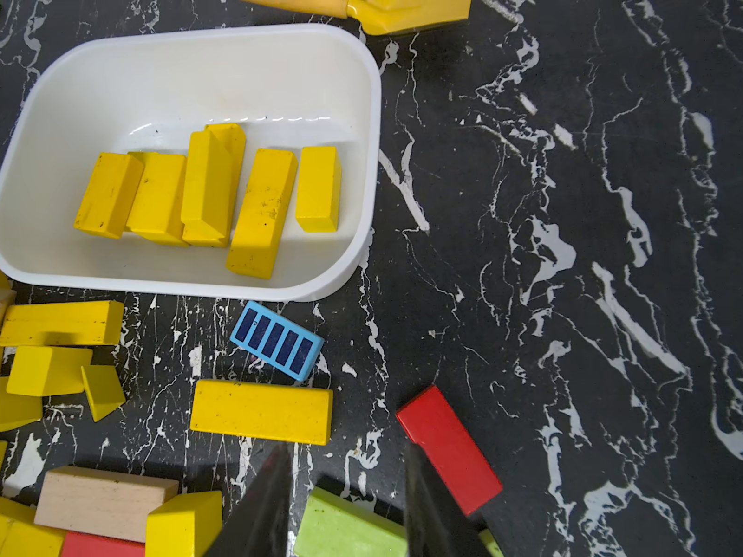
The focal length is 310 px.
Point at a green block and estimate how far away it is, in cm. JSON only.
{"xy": [344, 530], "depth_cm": 17.6}
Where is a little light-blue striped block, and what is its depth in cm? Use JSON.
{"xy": [267, 335], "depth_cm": 20.8}
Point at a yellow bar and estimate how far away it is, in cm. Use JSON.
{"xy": [276, 412], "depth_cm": 19.5}
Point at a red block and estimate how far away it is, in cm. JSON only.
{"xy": [428, 418], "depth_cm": 18.2}
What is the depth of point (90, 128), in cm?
24.5
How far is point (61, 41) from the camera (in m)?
0.321
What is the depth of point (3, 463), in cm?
23.0
